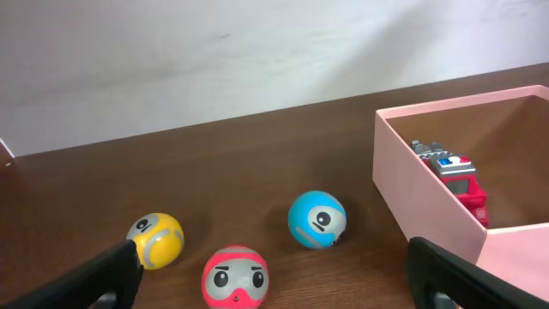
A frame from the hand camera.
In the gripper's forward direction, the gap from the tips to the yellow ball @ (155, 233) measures 143 mm.
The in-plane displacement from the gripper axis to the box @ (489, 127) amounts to 258 mm to the right and 44 mm down.
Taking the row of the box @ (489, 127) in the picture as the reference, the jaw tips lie below it.
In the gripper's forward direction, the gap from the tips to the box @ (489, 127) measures 244 mm.
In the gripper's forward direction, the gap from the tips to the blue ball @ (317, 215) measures 141 mm.
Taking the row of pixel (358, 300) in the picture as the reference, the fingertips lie above it.
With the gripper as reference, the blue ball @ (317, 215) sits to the right.
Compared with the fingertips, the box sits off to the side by 258 mm to the right.
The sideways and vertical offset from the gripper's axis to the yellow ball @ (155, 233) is 119 mm to the left and 119 mm down.
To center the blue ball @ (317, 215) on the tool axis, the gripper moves 40 mm to the right and 95 mm down.
